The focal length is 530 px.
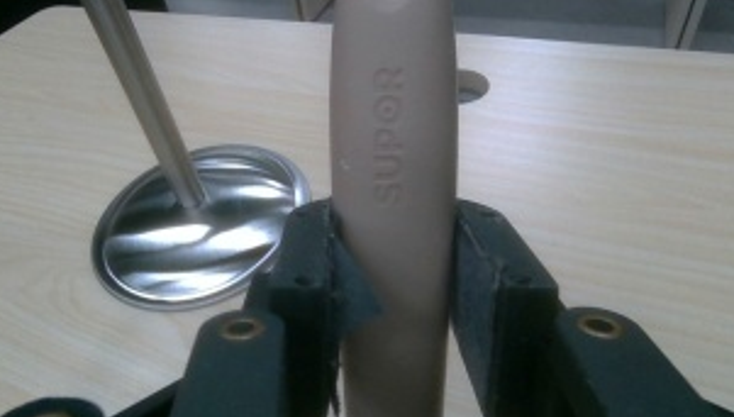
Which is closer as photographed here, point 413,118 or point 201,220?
point 413,118

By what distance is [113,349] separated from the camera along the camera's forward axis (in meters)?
0.286

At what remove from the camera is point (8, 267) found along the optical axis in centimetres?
33.6

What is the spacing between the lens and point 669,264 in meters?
0.290

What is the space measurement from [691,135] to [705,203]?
0.207ft

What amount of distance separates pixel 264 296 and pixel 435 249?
31 mm

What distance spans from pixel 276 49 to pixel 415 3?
1.414 feet

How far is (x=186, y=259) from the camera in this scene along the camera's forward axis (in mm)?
315

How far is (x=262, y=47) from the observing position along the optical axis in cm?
49.5

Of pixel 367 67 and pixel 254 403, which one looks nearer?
pixel 254 403

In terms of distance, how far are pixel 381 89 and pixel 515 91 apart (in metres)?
0.348

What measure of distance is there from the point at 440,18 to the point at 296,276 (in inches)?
1.87

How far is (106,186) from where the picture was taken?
1.249 feet

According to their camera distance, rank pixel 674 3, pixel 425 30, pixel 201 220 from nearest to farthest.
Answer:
pixel 425 30
pixel 201 220
pixel 674 3

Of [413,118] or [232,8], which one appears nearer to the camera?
[413,118]

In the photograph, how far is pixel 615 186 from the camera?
33.2 centimetres

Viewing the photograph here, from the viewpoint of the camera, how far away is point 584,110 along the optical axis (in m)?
0.385

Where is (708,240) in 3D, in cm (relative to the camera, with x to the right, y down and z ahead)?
(18.7, 1.7, 29.8)

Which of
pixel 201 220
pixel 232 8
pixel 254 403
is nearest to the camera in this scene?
pixel 254 403

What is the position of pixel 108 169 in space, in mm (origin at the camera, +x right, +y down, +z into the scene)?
(-198, -30, 395)

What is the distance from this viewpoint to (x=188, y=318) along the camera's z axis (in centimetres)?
29.6

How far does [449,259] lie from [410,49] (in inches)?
1.46

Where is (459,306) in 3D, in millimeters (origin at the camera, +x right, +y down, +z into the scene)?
(16, 17, 94)
